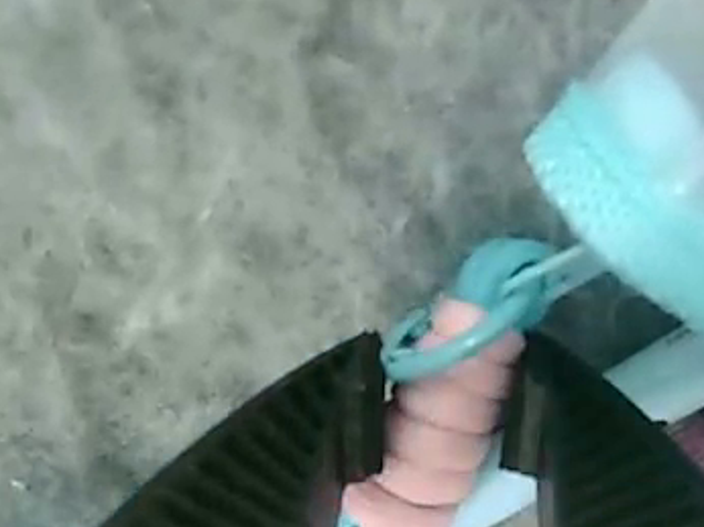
The surface at 648,497 vs the surface at 212,359: is the first one farther from the camera? Reply YES or NO.
NO
I want to know how far the surface at 389,414 is from the camera.
Close to 12.5 centimetres.
Does the camera see the surface at 489,302 from a shorter distance than the surface at 9,412? Reply YES or NO.
YES
What's the z-distance of the surface at 483,210 from the camera?
Approximately 11.9 centimetres.
